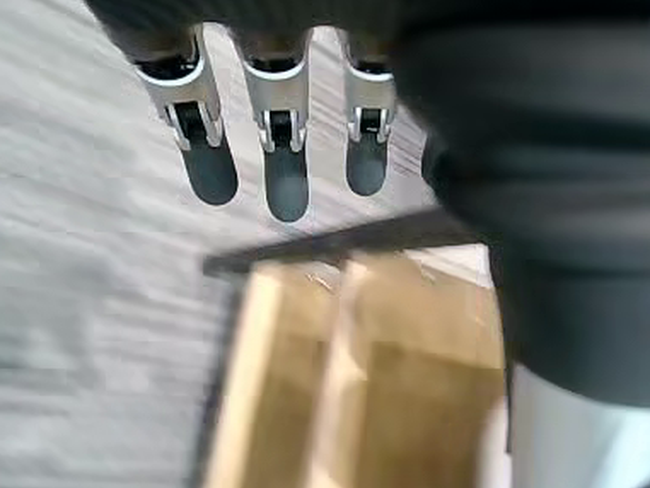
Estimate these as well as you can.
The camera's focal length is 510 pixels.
The distance between the lens and point (603, 75) is 63 mm.
Between point (289, 174) and point (328, 435), the lens is nearest to point (289, 174).
The camera is separated from point (193, 277) by 599 mm.
Relative to the camera, point (609, 478) sits at a depth of 110 mm.
From the look of it, point (135, 405) is 545 mm from the camera.
The distance separating point (135, 405) and point (193, 277) is roughly 154 mm.
A straight line from point (609, 478) to point (603, 75) would be 90 mm long.
